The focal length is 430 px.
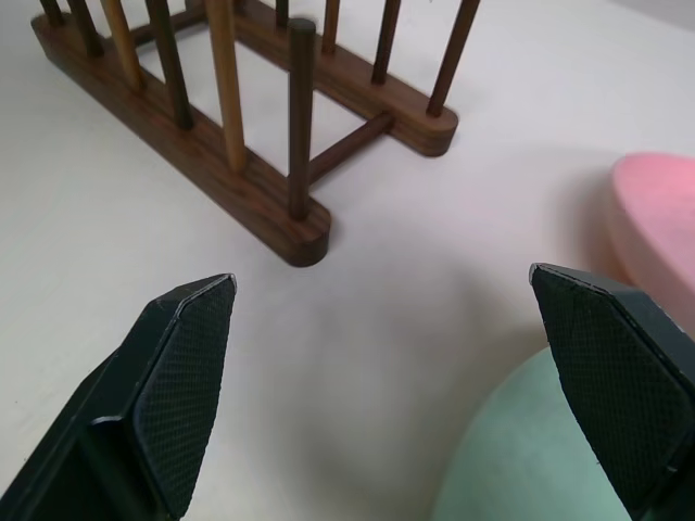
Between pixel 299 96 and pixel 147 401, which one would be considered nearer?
pixel 147 401

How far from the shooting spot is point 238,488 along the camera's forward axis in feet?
0.42

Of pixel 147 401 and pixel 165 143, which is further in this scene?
pixel 165 143

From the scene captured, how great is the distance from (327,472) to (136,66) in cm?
20.4

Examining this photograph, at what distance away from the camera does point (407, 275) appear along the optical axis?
0.601ft

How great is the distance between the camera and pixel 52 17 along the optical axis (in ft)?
0.76

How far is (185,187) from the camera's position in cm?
20.4

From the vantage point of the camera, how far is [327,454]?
138 millimetres

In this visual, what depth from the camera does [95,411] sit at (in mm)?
57

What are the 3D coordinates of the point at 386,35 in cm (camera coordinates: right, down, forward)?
(2.3, -11.7, 22.1)

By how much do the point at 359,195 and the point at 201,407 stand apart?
5.78 inches

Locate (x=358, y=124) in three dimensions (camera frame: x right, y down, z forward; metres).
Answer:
(0.010, -0.078, 0.245)

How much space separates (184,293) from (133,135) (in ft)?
0.58

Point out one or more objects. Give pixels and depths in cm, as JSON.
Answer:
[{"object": "rack", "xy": [249, 186], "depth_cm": 18.7}]

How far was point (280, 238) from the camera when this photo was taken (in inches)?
6.93

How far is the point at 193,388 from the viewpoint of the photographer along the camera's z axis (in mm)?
75

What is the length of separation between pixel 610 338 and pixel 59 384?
162 mm

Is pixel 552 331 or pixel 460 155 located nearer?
pixel 552 331
